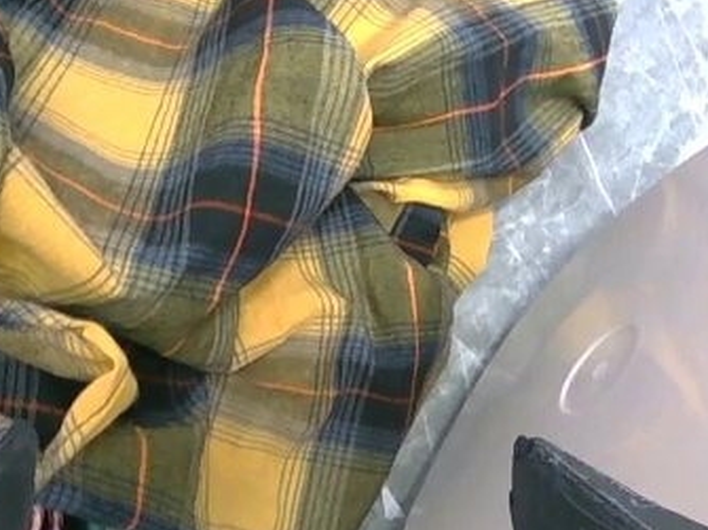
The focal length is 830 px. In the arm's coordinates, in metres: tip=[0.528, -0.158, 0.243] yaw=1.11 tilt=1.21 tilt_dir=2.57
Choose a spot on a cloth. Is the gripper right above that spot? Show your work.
Cloth: pixel (168, 220)
Going straight down, the gripper lands at: (167, 528)
Gap right in the image ~ -0.010 m
Gap up in the image ~ 0.097 m
Image right, in the arm's axes = (cos(yaw), sin(yaw)) = (cos(1.11), sin(1.11)) = (0.445, 0.896)
Image up, in the arm's axes = (-sin(yaw), cos(yaw)) = (-0.896, 0.445)
Move = gap right * image right + gap up * image up = -0.010 * (0.445, 0.896) + 0.097 * (-0.896, 0.445) = (-0.091, 0.034) m
New position = tip + move = (0.528, -0.158) + (-0.091, 0.034) = (0.437, -0.124) m
Length of the move = sqrt((-0.091)**2 + 0.034**2) = 0.097 m
Lined up (within 0.02 m)? 0.097 >= 0.02, so no
